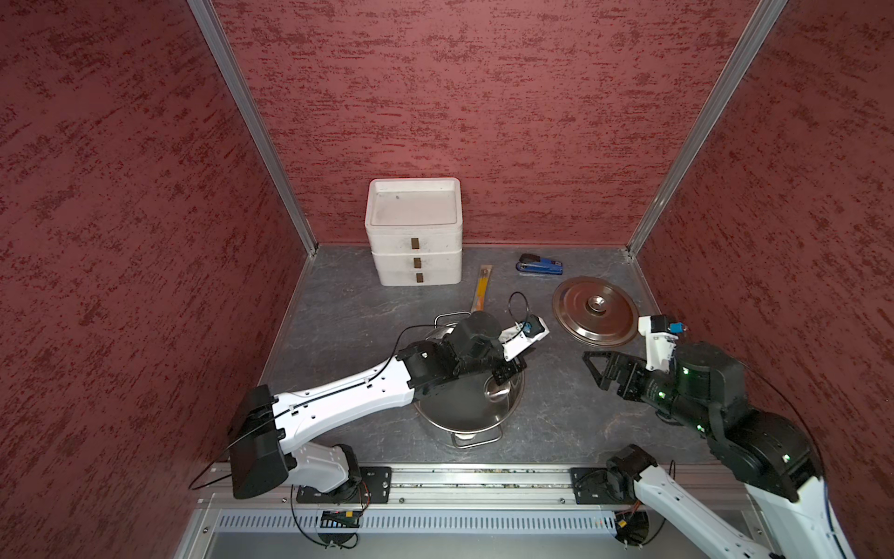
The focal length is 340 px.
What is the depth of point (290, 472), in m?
0.45
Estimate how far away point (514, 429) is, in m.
0.84
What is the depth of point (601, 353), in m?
0.57
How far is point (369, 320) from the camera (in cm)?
103.5
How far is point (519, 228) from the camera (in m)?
1.22
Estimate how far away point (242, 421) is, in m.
0.43
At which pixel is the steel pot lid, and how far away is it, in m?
(596, 311), 1.038 m
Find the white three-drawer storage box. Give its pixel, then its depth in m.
(414, 227), 0.931 m
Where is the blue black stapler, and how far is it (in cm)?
(534, 264), 114.9 cm
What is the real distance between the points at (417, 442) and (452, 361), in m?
0.40
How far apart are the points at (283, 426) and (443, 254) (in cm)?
67.0
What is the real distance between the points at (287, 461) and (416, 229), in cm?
61.8
